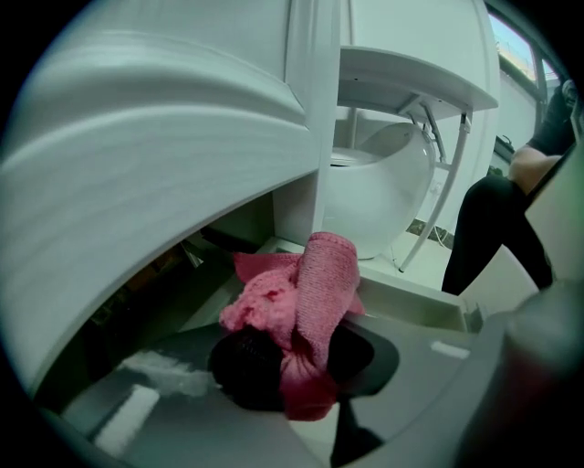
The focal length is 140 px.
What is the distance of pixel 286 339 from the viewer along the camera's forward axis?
0.210 feet

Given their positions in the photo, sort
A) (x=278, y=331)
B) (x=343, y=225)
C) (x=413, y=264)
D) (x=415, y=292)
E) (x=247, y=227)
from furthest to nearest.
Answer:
(x=413, y=264) > (x=343, y=225) > (x=247, y=227) > (x=415, y=292) > (x=278, y=331)

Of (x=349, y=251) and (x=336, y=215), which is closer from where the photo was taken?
(x=349, y=251)

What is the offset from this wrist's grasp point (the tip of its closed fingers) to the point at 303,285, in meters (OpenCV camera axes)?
(-0.003, -0.027, -0.037)

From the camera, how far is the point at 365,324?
6.6 cm

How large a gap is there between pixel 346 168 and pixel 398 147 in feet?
0.71

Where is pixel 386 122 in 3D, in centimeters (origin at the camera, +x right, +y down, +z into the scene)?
(55.7, -70.2, 60.3)

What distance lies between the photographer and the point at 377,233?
499mm

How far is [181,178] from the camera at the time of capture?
0.081ft

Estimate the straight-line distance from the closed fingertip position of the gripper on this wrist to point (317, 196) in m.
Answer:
0.09

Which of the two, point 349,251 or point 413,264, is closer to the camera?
point 349,251

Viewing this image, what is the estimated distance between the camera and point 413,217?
1.503ft

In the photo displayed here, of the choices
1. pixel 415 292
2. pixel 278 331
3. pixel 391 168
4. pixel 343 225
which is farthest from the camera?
pixel 343 225

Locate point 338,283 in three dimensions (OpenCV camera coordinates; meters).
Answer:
(0.025, 0.026, 0.073)

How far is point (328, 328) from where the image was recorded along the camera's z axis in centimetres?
6.2

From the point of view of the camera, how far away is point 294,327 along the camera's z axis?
65 mm

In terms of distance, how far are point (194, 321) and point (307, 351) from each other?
8.0 cm

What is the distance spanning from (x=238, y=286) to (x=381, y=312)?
0.494 ft

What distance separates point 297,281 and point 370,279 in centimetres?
8.0

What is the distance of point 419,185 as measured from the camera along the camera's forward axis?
366mm

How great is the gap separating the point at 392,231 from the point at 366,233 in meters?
0.13

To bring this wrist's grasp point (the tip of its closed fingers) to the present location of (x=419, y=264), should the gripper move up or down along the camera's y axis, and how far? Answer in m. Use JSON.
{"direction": "down", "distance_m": 0.100}

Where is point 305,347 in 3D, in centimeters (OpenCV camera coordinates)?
(0.5, 6.1, 6.3)

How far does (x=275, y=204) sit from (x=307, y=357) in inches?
5.47

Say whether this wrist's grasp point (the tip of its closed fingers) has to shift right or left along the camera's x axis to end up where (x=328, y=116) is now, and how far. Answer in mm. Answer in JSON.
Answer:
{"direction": "right", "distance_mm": 20}

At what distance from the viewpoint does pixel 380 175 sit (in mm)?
367

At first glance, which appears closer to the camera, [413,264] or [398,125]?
[398,125]
